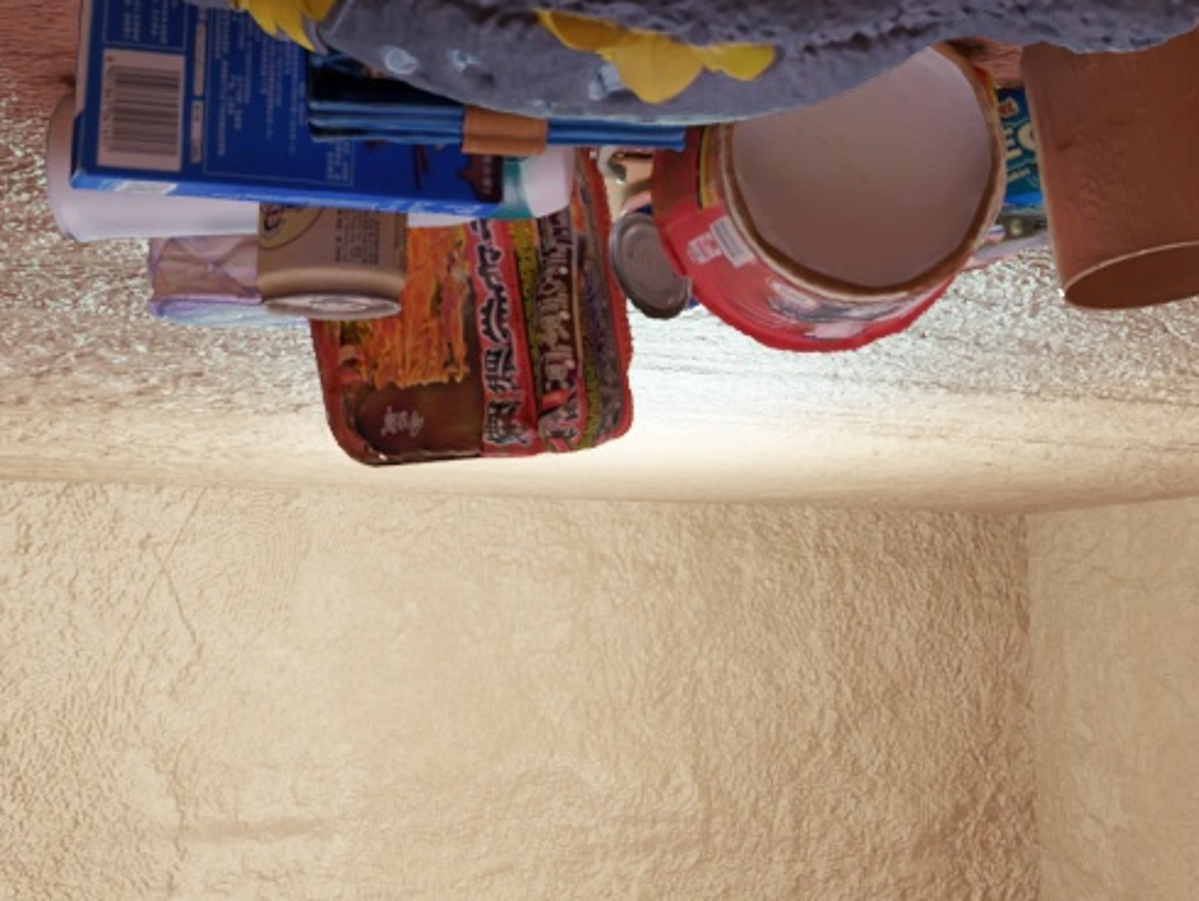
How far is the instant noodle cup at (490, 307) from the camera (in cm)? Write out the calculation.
Edges: (309, 325), (629, 323)
True size across the view ≈ 15.5 cm
Size in the image = √((629 - 309)² + (325 - 323)²) = 320 px
Focal length ≈ 2250 px
Depth = focal length · true size / size in the image = 2250 · 15.5 / 320 = 109.0 cm
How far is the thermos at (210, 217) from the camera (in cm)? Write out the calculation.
Edges: (43, 144), (571, 200)
True size across the view ≈ 23.4 cm
Size in the image = √((571 - 43)² + (200 - 144)²) = 531 px
Depth = focal length · true size / size in the image = 2250 · 23.4 / 531 = 99.2 cm
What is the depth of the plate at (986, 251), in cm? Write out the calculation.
Edges: (618, 229), (1044, 234)
True size across the view ≈ 23.3 cm
Size in the image = √((1044 - 618)² + (234 - 229)²) = 426 px
Depth = focal length · true size / size in the image = 2250 · 23.3 / 426 = 123.1 cm
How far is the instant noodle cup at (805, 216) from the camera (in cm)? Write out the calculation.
Edges: (665, 252), (1003, 137)
True size across the view ≈ 13.7 cm
Size in the image = √((1003 - 665)² + (252 - 137)²) = 357 px
Depth = focal length · true size / size in the image = 2250 · 13.7 / 357 = 86.3 cm
